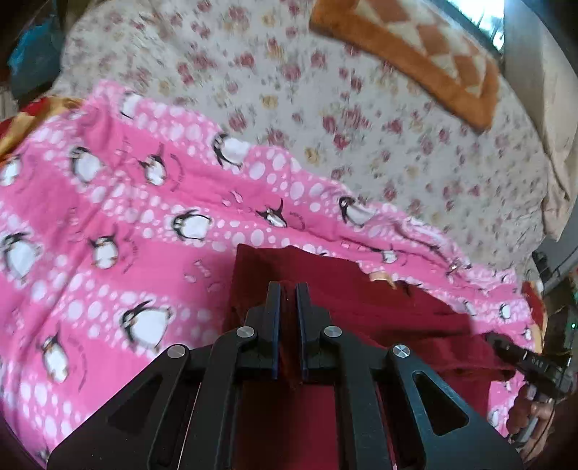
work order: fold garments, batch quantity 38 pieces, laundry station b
**Question:** Is it the pink penguin blanket at (108,224) or the point at (408,301) that's closer to the camera? Use a full sentence.
**Answer:** Of the pink penguin blanket at (108,224) and the point at (408,301), the camera is closer to the pink penguin blanket at (108,224).

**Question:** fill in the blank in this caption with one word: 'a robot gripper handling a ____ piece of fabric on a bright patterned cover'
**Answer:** maroon

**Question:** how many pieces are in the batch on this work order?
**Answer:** 38 pieces

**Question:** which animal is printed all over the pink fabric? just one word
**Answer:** penguin

**Question:** The point at (435,196) is it farther from camera than the point at (185,107)? Write 1 for yes and 0 for no.
**Answer:** 1

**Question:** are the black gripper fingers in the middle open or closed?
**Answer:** closed together

